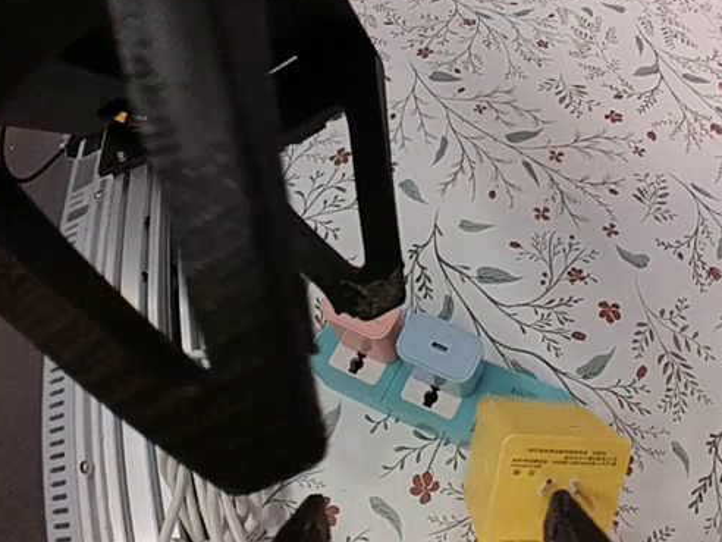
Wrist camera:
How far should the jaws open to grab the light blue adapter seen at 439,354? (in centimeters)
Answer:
about 3.2 cm
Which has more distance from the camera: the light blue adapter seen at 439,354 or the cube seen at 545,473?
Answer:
the light blue adapter
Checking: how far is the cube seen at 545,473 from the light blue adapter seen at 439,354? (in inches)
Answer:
about 3.2 in
